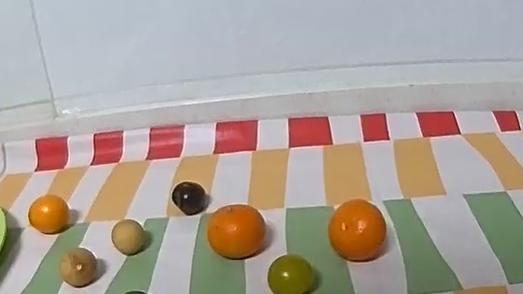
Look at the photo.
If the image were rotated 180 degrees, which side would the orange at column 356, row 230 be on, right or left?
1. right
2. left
2
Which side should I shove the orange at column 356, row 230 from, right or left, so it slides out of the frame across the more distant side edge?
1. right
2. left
1
